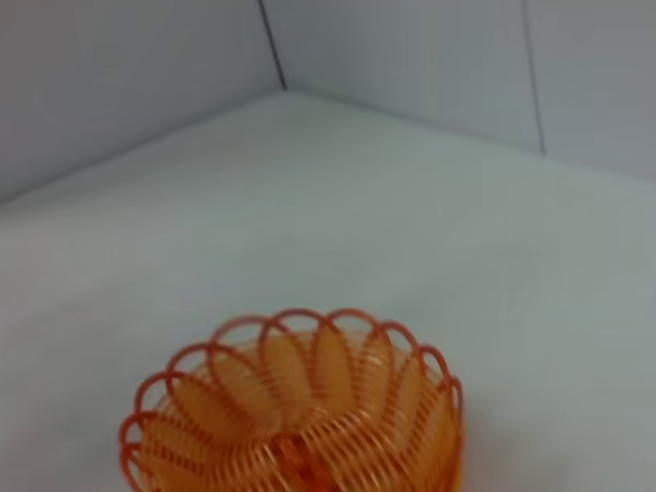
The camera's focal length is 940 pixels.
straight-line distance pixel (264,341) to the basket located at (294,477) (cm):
8.0
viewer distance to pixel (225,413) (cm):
44.2
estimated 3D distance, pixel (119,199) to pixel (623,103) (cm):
43.6
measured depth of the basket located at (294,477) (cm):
40.3
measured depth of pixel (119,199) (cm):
82.1
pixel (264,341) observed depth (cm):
46.1
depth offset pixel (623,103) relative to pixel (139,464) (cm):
18.1
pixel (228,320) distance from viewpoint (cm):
57.1
